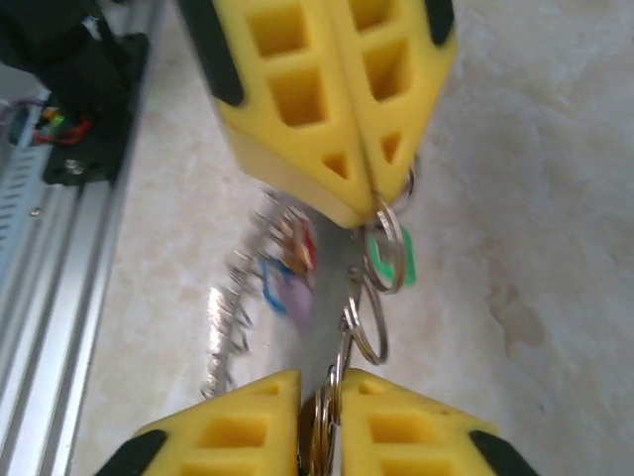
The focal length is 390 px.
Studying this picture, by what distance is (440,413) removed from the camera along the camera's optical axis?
0.226 ft

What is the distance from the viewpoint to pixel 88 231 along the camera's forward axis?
1.037 feet

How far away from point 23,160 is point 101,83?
11.1 cm

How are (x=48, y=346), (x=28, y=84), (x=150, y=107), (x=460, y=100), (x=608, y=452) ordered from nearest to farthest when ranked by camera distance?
(x=608, y=452) < (x=48, y=346) < (x=460, y=100) < (x=150, y=107) < (x=28, y=84)

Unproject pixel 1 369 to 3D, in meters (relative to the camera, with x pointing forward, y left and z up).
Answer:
(0.268, 0.220, -0.088)

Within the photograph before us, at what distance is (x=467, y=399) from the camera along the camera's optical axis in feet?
0.716

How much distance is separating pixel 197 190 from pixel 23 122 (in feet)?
0.764

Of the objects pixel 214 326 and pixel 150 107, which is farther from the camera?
pixel 150 107

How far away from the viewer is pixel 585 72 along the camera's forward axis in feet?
1.047

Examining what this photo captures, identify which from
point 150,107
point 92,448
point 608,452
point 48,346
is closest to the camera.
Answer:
point 608,452

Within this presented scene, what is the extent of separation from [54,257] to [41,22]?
17.5cm

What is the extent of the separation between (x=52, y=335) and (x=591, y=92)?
451 millimetres

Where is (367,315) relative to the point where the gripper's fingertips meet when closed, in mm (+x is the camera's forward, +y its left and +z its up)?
(155, -31, -11)

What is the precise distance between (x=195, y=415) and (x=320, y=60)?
69 millimetres

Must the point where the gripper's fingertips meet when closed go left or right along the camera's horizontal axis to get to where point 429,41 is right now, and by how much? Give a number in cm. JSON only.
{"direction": "right", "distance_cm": 2.2}

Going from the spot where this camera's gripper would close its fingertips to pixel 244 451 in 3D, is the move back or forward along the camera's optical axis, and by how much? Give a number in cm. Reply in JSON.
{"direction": "back", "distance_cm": 3.4}

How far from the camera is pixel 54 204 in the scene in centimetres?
33.5

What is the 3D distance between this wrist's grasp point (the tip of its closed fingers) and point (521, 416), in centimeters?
17.2

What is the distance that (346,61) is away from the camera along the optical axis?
7.4 centimetres

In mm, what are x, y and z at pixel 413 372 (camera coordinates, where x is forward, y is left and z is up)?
(229, -57, -77)

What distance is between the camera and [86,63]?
32.8 centimetres

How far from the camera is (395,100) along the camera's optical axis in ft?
0.256

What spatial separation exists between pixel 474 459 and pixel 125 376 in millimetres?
253

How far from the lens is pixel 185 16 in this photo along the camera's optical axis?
6.7 centimetres

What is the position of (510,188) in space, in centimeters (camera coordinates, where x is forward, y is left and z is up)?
(27.8, -13.9, 3.8)

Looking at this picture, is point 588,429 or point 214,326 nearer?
point 588,429

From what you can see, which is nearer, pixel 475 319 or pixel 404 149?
pixel 404 149
